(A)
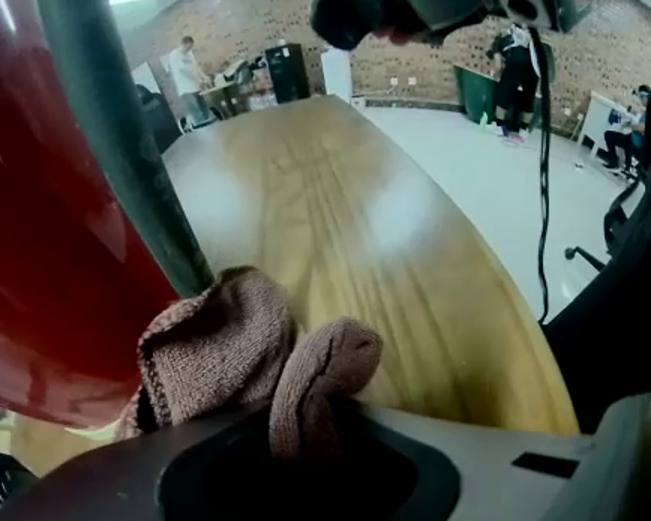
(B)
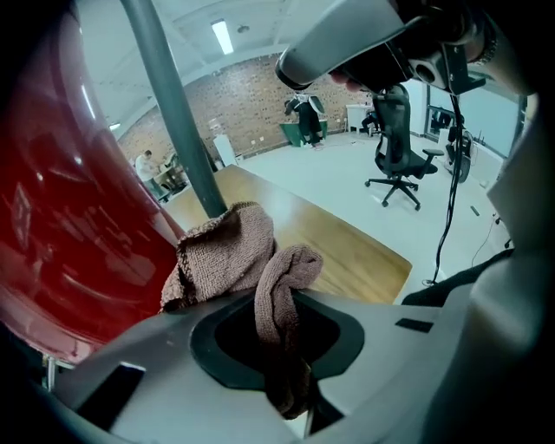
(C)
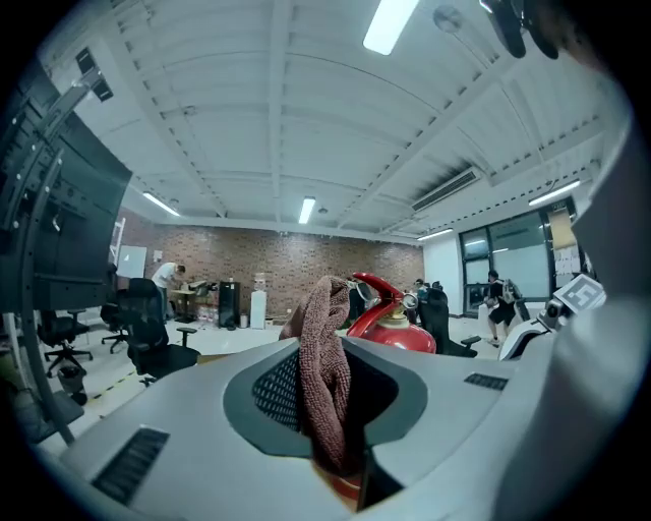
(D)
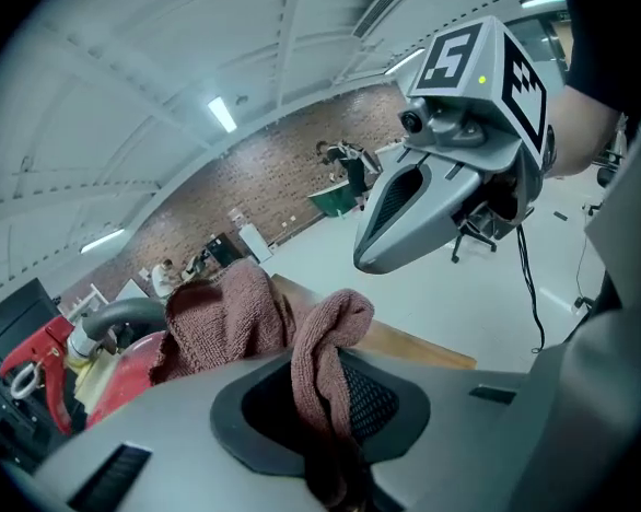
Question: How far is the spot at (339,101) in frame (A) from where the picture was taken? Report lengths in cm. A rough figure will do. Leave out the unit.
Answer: 63

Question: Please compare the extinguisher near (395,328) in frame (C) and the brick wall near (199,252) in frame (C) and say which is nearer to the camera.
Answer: extinguisher

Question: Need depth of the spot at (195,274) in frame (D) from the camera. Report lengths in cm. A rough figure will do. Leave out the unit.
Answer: 315

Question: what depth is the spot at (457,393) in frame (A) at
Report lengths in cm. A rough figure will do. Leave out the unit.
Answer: 12

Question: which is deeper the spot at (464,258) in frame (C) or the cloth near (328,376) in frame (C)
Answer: spot at (464,258) in frame (C)

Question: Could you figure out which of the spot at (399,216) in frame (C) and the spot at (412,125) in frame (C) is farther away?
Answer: spot at (399,216) in frame (C)

